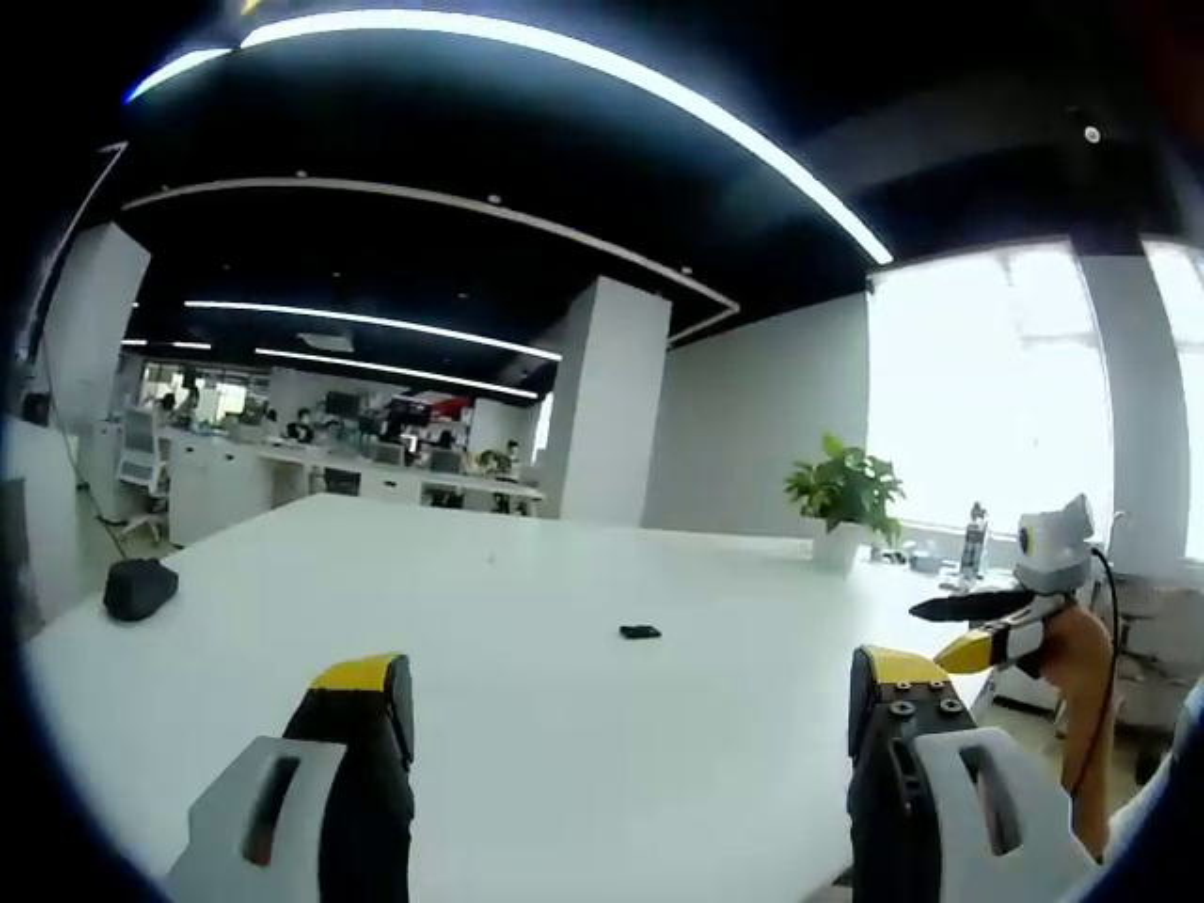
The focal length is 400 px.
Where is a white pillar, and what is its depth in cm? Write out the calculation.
Position in the image: (616, 328)
Edges: (556, 393), (656, 407)
Span in pixels = √((656 − 556)² + (407 − 393)²) = 101 px
True span ≈ 84.9 cm
Distance = focal length × true span / span in pixels = 400 × 84.9 / 101 = 336.2 cm
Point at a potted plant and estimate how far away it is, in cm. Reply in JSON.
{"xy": [847, 490], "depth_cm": 95.5}
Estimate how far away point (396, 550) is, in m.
0.54
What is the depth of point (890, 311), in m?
2.14
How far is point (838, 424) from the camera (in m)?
2.42
